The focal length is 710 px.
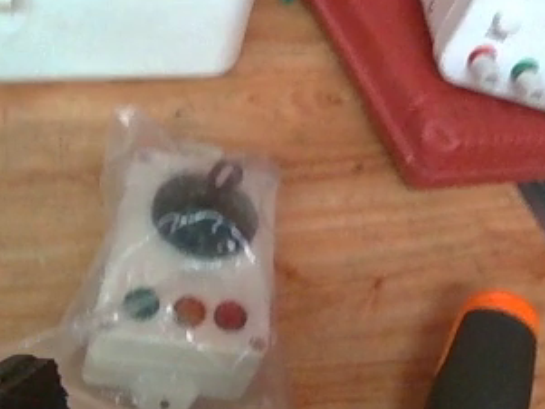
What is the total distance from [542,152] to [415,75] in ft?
0.26

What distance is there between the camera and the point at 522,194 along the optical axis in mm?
389

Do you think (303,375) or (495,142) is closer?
(303,375)

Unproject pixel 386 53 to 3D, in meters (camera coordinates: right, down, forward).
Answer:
(0.060, -0.080, 0.363)

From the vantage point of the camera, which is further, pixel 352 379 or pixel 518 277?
pixel 518 277

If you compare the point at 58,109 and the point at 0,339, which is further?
the point at 58,109

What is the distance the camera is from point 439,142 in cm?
33.0

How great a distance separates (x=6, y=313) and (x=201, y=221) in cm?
8.2

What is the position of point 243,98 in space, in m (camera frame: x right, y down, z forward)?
(-0.015, -0.057, 0.380)

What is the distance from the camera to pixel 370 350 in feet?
0.96

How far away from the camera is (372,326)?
0.988ft

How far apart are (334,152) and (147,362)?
16.2 cm

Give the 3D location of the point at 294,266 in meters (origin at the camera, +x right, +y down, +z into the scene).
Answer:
(0.010, 0.027, 0.315)

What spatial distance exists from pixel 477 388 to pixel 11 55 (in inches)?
9.88

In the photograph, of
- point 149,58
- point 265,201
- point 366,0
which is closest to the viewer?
point 265,201

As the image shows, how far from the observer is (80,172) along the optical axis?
0.33m

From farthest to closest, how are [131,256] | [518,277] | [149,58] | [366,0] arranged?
[366,0], [149,58], [518,277], [131,256]

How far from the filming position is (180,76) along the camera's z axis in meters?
0.38

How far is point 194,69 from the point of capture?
1.233ft

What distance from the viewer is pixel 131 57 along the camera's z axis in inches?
14.07

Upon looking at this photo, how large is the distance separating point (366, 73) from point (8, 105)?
0.18 metres

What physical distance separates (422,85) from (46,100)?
0.600ft

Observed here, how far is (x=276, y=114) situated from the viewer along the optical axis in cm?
37.7
